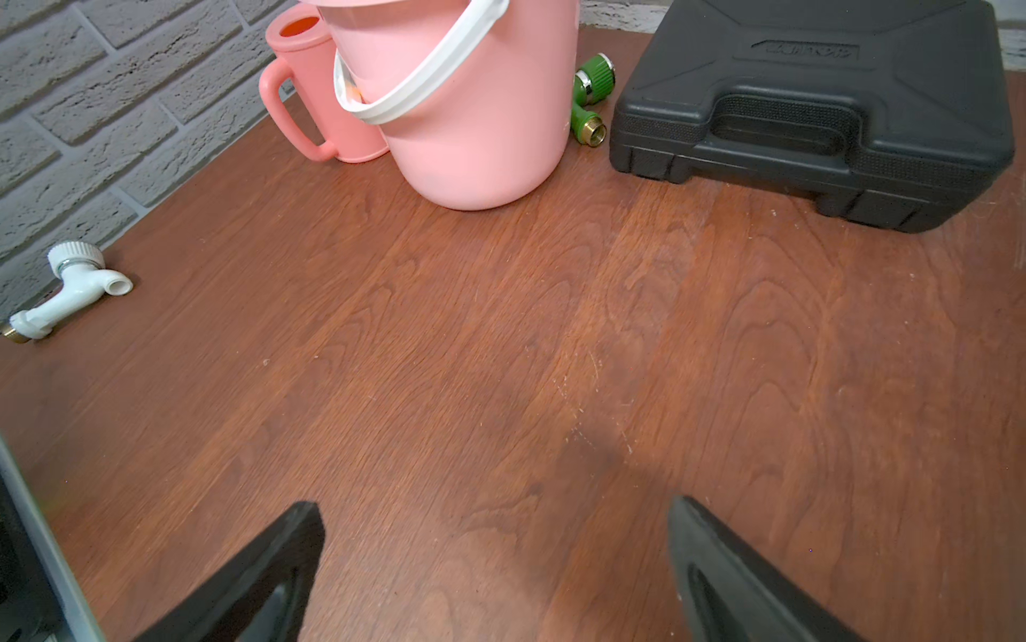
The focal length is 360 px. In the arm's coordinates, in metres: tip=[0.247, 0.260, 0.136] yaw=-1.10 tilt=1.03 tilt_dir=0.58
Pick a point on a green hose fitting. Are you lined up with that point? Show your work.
Green hose fitting: at (590, 100)
Where the gripper would land if lowered straight down: (540, 543)
Gap right in the image ≈ 0.074 m
Gap up in the image ≈ 0.379 m
Image right, in the arm's axes = (cos(yaw), sin(yaw)) = (cos(-1.10), sin(-1.10)) = (0.454, -0.891)
Image up, in the arm's axes = (-sin(yaw), cos(yaw)) = (0.891, 0.454)
Move = gap right × image right + gap up × image up = 0.074 × (0.454, -0.891) + 0.379 × (0.891, 0.454) = (0.371, 0.106) m
Target = tip + move = (0.247, 0.260) + (0.371, 0.106) = (0.618, 0.366) m
Length of the move = √(0.371² + 0.106²) = 0.386 m
Lined up (within 0.02 m)? 0.386 ≥ 0.02, so no
